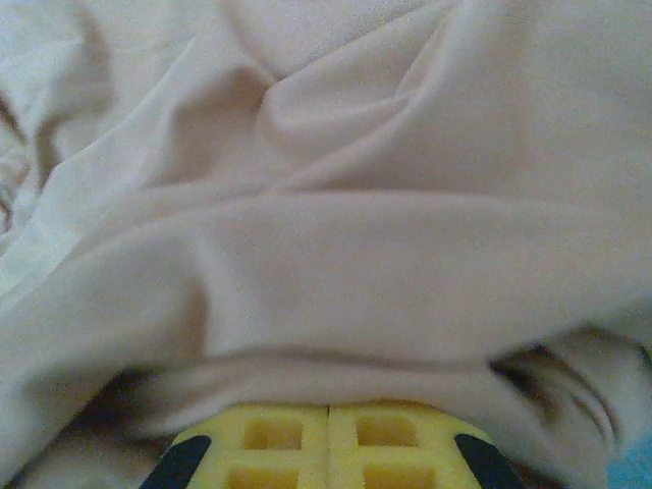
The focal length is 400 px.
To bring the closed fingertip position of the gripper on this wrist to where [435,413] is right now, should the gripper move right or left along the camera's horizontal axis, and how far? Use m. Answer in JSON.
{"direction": "right", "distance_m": 0.018}

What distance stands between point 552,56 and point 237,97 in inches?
3.76

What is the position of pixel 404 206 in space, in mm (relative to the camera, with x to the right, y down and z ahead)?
(16, -8, 87)

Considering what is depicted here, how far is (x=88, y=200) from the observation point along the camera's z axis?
176 mm

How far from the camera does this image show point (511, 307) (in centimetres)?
7.9

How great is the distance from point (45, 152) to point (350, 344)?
20.3cm

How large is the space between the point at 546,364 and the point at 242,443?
6.4cm

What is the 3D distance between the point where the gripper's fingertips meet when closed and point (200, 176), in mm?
88

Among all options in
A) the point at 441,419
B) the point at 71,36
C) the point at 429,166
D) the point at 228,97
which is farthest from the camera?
the point at 71,36

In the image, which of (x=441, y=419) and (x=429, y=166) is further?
(x=429, y=166)

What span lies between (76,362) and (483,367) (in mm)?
75

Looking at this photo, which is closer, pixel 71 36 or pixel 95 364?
pixel 95 364

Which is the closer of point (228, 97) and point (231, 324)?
point (231, 324)

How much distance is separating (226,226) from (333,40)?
7.7 cm

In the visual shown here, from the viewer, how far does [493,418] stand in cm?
7.2

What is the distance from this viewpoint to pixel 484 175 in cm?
10.2

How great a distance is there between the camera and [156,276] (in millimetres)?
81

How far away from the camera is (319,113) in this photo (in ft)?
0.41

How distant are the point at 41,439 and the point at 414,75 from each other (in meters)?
0.12

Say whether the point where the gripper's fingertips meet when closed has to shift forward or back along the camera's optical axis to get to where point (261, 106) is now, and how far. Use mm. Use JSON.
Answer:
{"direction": "forward", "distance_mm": 43}

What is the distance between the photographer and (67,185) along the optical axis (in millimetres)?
182

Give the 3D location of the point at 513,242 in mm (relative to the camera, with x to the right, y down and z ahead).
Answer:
(39, 0, 85)

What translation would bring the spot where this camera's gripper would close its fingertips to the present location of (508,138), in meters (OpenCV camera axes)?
(0.046, -0.062, 0.009)

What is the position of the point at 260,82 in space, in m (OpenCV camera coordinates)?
(-0.024, -0.054, 0.135)

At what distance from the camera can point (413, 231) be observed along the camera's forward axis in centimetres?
8.6

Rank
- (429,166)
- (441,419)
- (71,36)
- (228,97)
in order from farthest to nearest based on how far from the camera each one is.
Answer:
(71,36)
(228,97)
(429,166)
(441,419)

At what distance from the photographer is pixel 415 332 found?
77mm
